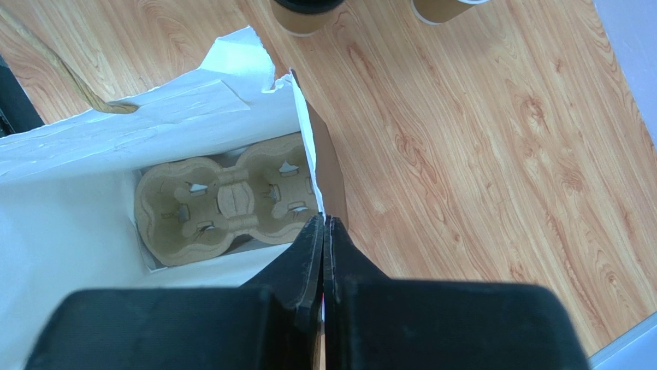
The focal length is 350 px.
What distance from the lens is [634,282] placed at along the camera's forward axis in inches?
20.76

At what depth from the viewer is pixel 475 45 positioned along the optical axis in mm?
470

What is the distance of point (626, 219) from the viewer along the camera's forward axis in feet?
1.708

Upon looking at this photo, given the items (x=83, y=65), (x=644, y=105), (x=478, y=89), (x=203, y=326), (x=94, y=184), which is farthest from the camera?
(x=644, y=105)

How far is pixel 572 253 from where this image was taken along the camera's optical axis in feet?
1.667

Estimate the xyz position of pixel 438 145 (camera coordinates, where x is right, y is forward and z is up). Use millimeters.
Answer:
(145, 468, 53)

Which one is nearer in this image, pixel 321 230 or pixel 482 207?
pixel 321 230

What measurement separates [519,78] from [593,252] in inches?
10.84

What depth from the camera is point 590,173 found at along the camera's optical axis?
50.7 cm

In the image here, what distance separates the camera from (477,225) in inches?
18.97

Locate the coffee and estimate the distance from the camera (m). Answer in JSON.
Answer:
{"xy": [307, 8], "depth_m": 0.307}

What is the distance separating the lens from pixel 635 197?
1.711 ft

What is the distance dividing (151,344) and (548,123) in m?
0.573

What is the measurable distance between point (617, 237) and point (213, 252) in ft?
1.863

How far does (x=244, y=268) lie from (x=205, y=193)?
0.090 meters

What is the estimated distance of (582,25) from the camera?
49.5 cm

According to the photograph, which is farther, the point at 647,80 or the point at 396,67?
the point at 647,80

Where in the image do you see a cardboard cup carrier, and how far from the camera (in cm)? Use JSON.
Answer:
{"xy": [224, 197], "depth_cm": 37.1}

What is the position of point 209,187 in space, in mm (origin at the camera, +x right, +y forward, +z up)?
(-127, 372, -3)
